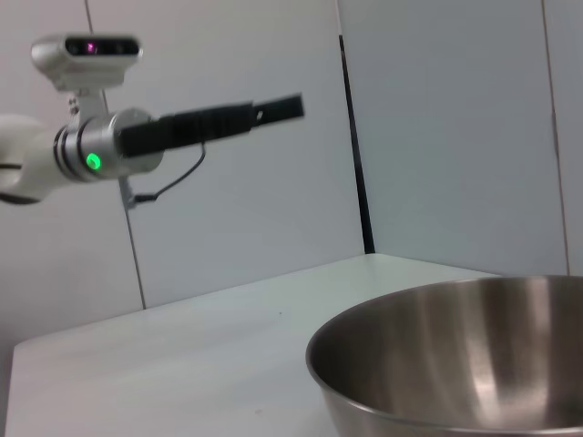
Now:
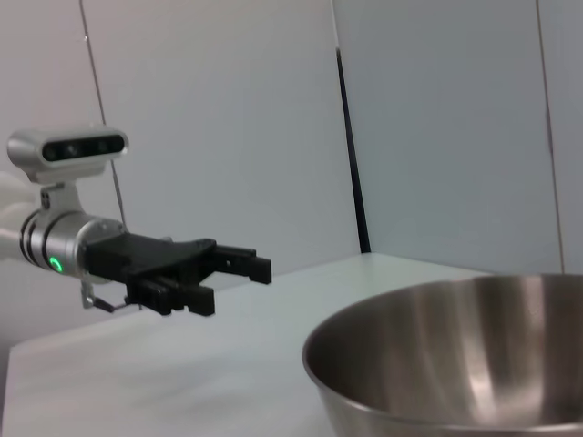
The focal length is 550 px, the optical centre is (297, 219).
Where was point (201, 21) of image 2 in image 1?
[207, 20]
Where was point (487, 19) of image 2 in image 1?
[494, 20]
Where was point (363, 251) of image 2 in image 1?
[366, 251]
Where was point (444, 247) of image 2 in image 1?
[448, 247]
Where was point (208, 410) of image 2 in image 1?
[211, 409]
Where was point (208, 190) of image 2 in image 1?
[212, 189]
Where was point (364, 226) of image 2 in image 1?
[368, 226]
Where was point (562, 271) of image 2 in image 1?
[567, 273]
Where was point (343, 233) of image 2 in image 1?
[347, 233]
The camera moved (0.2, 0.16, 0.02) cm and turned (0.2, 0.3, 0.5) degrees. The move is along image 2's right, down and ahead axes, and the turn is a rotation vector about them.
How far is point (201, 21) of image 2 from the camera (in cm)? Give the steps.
Same point in image 1: (207, 20)
Lens distortion: small
Corrected for the turn = (207, 20) rotated by (-0.2, -0.3, -0.5) degrees = (202, 23)
Disparity in y = 23 − 21 = 2 px, too small to triangulate
Depth by eye ≈ 85.2 cm
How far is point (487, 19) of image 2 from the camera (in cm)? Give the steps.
Same point in image 1: (494, 20)
Lens distortion: small
Corrected for the turn = (494, 20) rotated by (-0.2, -0.3, -0.5) degrees = (489, 21)
Disparity in x = 489 − 487 = 2 px, too small to triangulate
Depth by eye ≈ 66.1 cm
